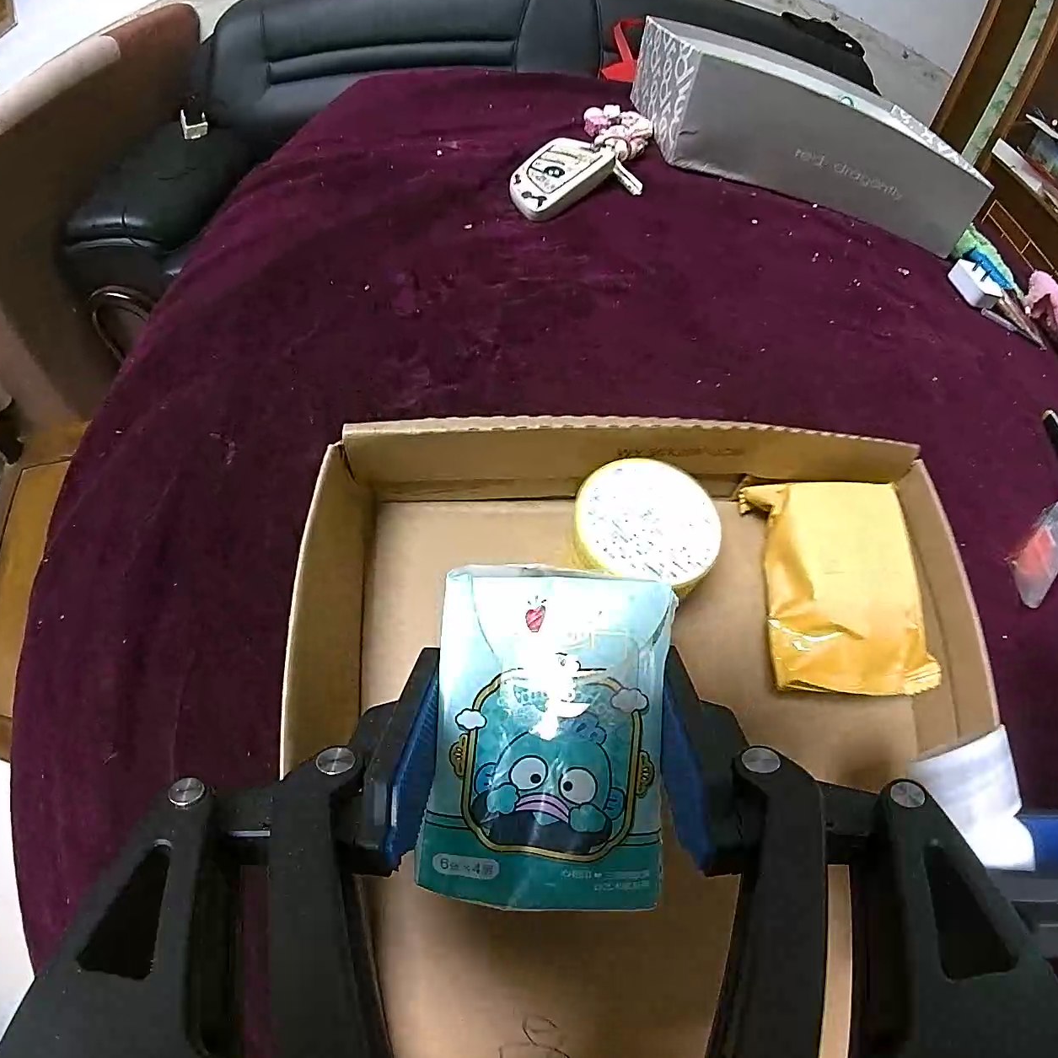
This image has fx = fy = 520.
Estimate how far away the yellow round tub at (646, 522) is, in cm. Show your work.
Real size ~ 4.1 cm
Edge pixels: (575, 499), (721, 545)
Apparent size = sqrt((721 - 575)**2 + (545 - 499)**2) = 153 px
Depth = focal length * real size / apparent size = 520 * 4.1 / 153 = 13.9 cm
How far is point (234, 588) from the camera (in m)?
0.142
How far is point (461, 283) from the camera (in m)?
0.212
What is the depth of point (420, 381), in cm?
18.6
